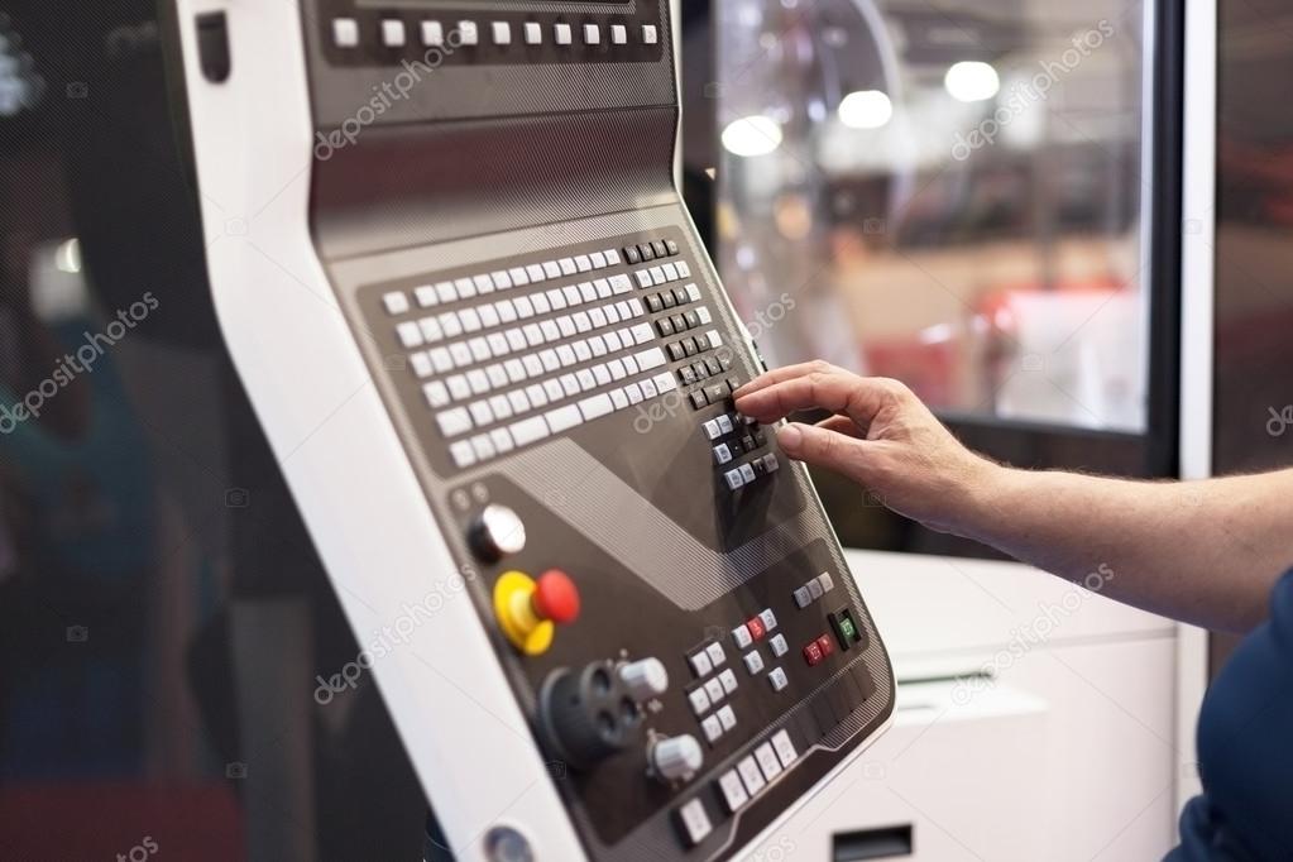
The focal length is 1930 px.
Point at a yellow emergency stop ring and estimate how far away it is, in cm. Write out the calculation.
Position in the image: (520, 614)
Opposite edges: (503, 573), (539, 654)
Apparent span = √((539 − 503)² + (654 − 573)²) = 89 px
Physical span ≈ 5.4 cm
Depth = focal length × physical span / apparent span = 1930 × 5.4 / 89 = 117.1 cm
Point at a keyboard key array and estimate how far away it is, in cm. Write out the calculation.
Position in the image: (552, 344)
Opposite edges: (412, 372), (708, 310)
Apparent span = √((708 − 412)² + (372 − 310)²) = 302 px
Physical span ≈ 20.2 cm
Depth = focal length × physical span / apparent span = 1930 × 20.2 / 302 = 129.1 cm
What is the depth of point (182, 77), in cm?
120.7
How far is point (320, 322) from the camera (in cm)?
118.3
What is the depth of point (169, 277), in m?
1.778
